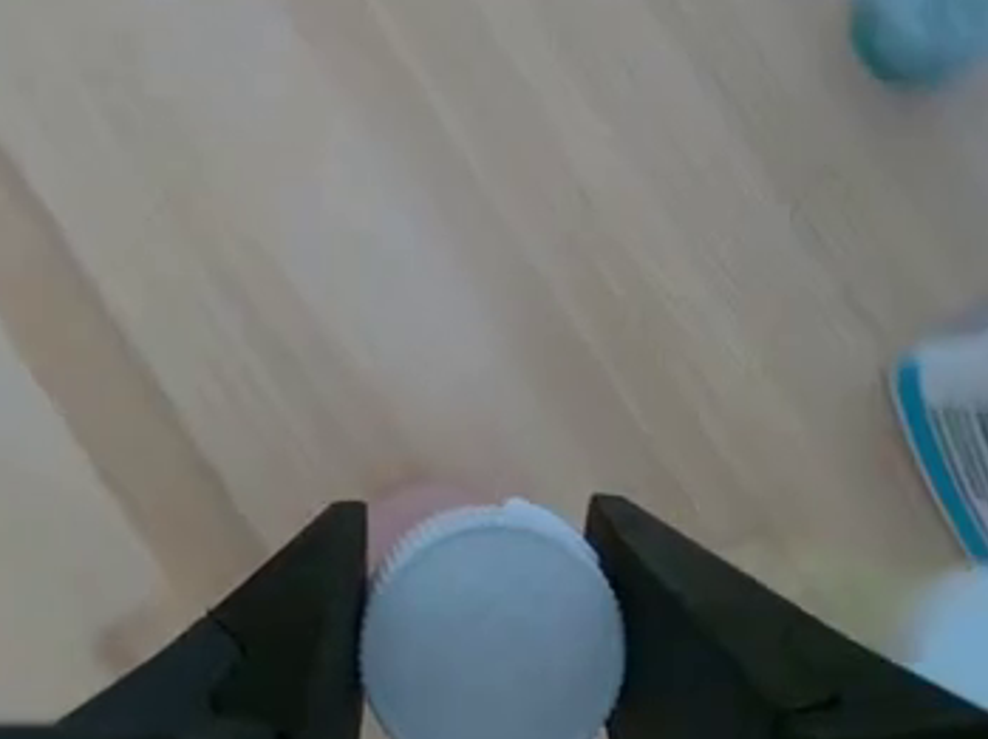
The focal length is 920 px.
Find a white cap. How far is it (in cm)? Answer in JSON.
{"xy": [494, 618], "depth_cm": 8.7}
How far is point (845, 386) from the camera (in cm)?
15.9
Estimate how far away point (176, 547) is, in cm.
19.6
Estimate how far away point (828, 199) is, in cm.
16.0
